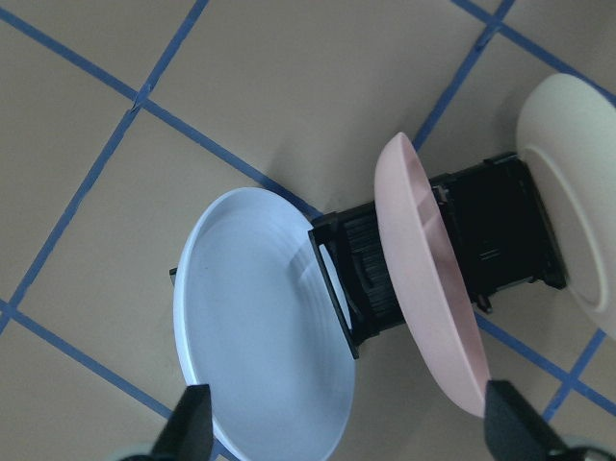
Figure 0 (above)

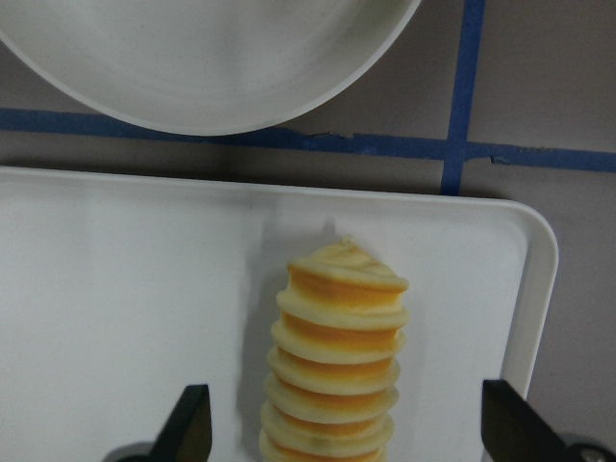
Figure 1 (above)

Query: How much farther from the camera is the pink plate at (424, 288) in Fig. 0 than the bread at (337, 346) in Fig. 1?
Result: 4.6cm
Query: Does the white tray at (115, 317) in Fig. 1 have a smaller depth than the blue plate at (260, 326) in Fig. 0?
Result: yes
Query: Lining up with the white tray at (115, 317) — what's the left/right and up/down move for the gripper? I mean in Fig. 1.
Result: left: 11.2cm, up: 0.5cm
